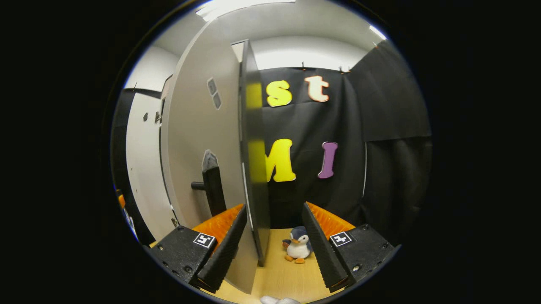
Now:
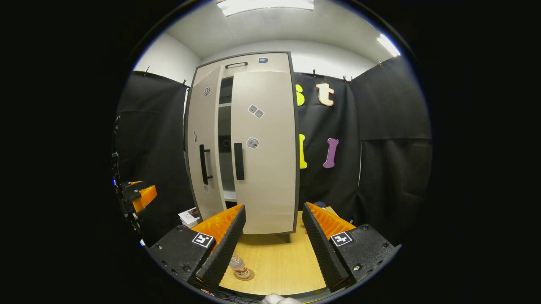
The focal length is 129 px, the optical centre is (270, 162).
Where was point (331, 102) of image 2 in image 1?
[325, 97]
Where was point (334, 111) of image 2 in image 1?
[330, 108]
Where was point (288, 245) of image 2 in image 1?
[259, 269]
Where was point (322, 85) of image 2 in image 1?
[313, 78]
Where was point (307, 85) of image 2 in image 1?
[295, 80]
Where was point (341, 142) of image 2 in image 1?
[340, 145]
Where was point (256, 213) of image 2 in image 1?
hidden
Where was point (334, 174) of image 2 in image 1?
[333, 185]
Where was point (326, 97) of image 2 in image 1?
[318, 92]
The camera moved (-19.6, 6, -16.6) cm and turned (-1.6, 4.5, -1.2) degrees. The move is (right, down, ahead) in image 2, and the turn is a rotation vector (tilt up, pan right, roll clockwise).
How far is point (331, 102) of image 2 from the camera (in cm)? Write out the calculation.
Same point in image 1: (325, 97)
Lens distortion: too large to triangulate
Depth by eye: about 93.3 cm
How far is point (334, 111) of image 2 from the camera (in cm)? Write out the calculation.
Same point in image 1: (330, 108)
Lens distortion: too large to triangulate
Depth by eye: about 95.1 cm
